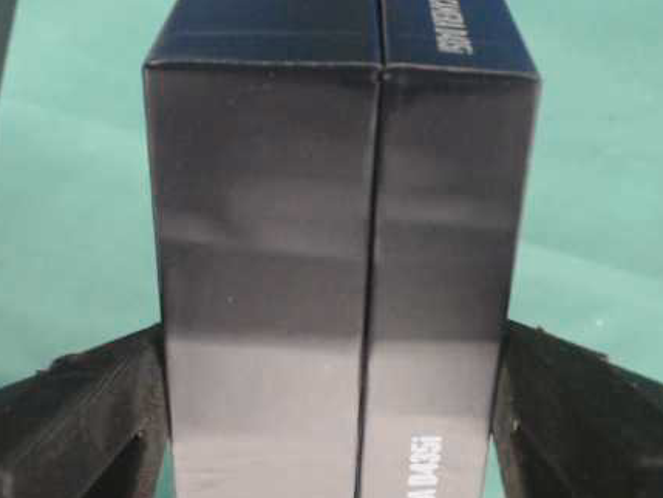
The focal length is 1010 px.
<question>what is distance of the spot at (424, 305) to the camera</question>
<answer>14.5 centimeters.</answer>
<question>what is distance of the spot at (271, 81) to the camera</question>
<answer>12.7 centimeters.</answer>
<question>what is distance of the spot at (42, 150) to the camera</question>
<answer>53.0 centimeters.</answer>
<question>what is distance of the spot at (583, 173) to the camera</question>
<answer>49.1 centimeters.</answer>
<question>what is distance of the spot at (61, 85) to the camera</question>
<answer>52.1 centimeters.</answer>
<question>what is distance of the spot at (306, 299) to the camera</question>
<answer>14.3 centimeters.</answer>
